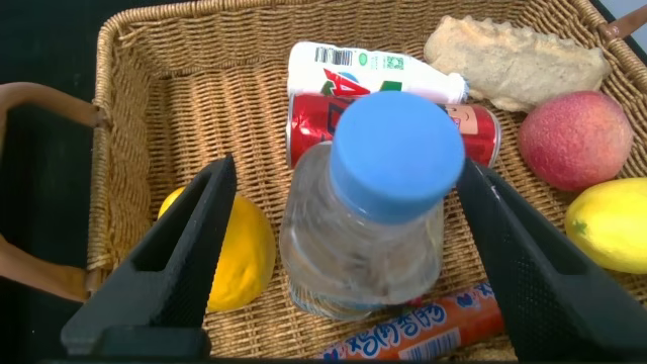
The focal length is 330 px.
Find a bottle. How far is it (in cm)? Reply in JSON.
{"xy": [336, 71], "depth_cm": 25.7}
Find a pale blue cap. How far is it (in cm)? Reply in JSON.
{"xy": [398, 148], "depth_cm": 7.9}
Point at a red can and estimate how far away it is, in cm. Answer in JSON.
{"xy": [315, 110], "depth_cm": 22.2}
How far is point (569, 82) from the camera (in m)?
0.265
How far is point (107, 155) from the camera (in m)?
0.203
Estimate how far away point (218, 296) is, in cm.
18.3
